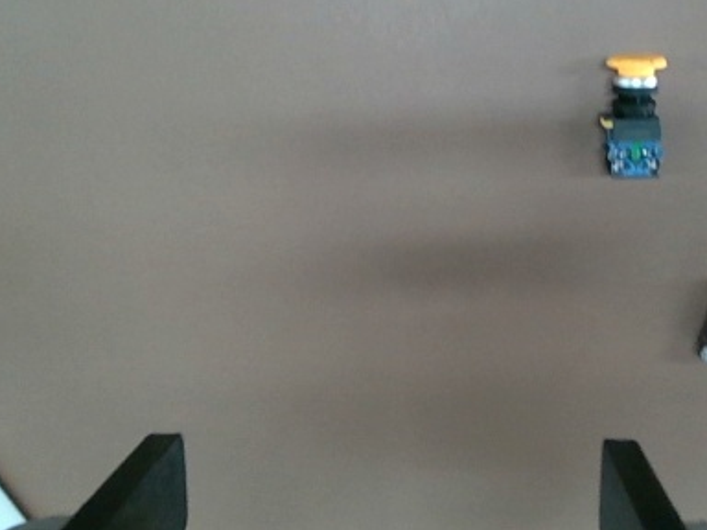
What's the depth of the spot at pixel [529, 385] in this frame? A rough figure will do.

22 in

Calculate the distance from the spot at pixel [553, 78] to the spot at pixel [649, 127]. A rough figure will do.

3 in

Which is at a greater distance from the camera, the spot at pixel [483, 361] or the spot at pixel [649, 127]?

The spot at pixel [483, 361]

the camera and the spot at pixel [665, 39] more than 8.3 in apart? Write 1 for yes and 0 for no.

1

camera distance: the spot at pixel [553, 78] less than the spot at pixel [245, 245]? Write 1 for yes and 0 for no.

1

